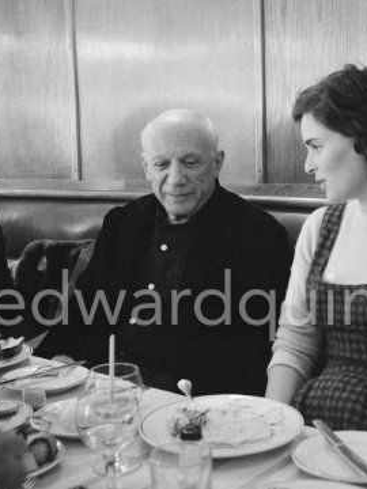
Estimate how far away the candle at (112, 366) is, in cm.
111.6
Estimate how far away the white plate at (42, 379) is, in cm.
153.1
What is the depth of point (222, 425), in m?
1.23
